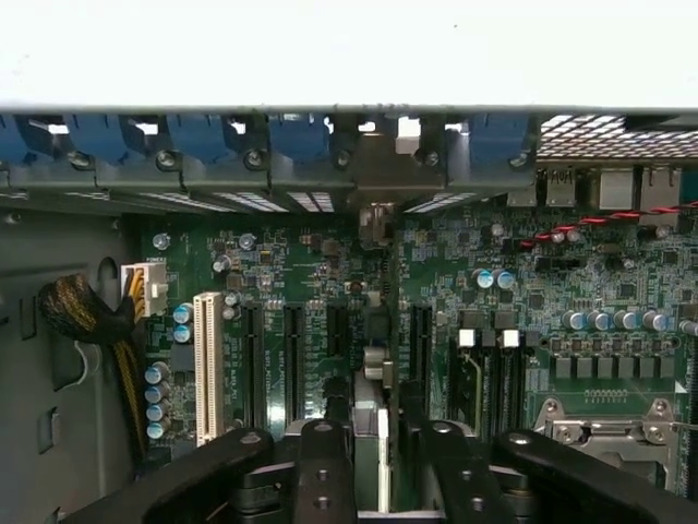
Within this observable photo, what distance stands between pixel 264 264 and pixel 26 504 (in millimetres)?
124

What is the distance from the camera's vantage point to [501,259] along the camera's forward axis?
0.209m

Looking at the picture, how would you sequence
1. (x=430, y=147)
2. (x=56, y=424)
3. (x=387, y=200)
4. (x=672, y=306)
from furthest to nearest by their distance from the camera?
1. (x=672, y=306)
2. (x=56, y=424)
3. (x=387, y=200)
4. (x=430, y=147)

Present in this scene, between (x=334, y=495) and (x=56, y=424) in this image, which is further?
(x=56, y=424)

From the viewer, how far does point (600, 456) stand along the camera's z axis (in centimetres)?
21.1

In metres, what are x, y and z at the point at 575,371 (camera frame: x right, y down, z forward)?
(0.112, 0.051, 0.209)

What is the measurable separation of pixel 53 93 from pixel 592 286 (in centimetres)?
22.4

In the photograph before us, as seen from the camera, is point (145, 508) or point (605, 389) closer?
point (145, 508)

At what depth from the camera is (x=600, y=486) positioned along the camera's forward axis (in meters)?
0.081

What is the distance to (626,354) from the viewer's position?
21.1 centimetres

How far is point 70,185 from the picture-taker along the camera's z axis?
99 millimetres

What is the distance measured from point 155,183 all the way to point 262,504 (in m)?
0.076

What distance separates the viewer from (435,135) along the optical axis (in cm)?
9.7

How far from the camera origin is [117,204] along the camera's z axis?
0.143m

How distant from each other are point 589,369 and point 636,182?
8.9 cm

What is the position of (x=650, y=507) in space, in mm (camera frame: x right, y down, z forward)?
(53, 42, 75)

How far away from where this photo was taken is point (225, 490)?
9.1cm

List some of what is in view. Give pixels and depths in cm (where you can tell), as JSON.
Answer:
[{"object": "green motherboard", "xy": [326, 273], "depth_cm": 20.8}, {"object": "gpu", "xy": [371, 437]}]
